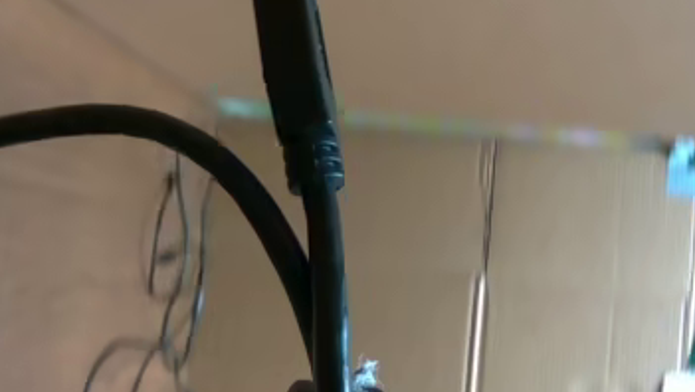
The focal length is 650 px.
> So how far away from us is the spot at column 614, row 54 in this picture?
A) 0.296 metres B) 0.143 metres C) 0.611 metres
C
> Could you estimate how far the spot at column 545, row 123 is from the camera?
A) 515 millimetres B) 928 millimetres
B
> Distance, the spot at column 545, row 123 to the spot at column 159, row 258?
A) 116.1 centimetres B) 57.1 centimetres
B
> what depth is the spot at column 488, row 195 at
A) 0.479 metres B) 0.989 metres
B
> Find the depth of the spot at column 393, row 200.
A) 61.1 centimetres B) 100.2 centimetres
B
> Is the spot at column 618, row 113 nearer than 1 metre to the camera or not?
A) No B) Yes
B
